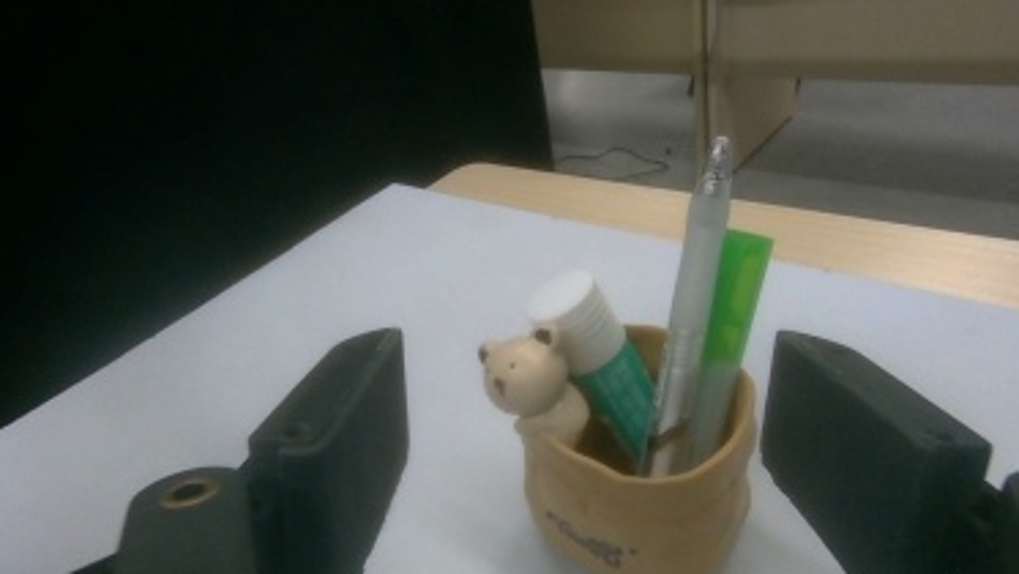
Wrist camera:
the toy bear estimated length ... 3.3cm.
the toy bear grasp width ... 2.3cm.
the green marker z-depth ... 17.6cm.
